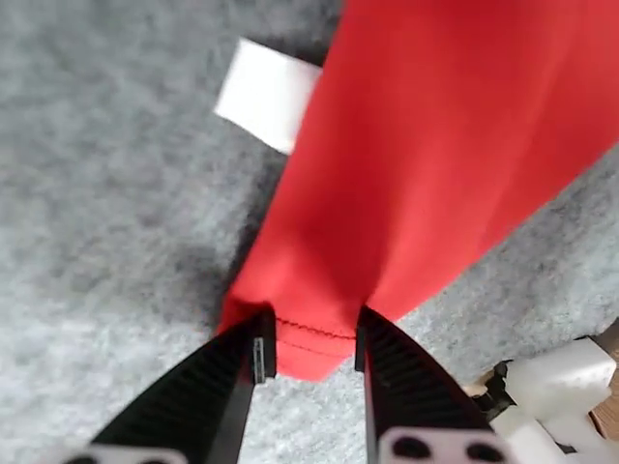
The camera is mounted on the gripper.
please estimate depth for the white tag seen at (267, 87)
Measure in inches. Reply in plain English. In this image, the depth of the white tag seen at (267, 87) is roughly 3.5 inches.
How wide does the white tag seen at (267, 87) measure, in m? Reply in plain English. Side to side, the width of the white tag seen at (267, 87) is about 0.018 meters.
